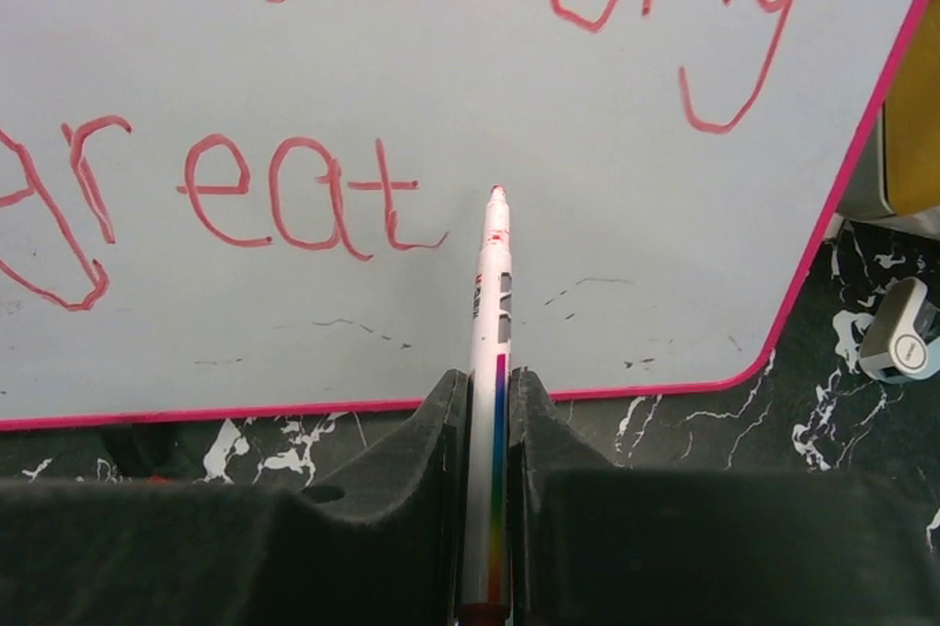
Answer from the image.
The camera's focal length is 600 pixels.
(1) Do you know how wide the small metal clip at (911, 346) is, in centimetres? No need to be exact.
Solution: 6
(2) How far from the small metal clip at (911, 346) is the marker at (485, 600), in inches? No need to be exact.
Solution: 14
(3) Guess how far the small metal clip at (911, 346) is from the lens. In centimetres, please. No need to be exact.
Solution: 35
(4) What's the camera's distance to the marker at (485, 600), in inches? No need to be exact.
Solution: 4
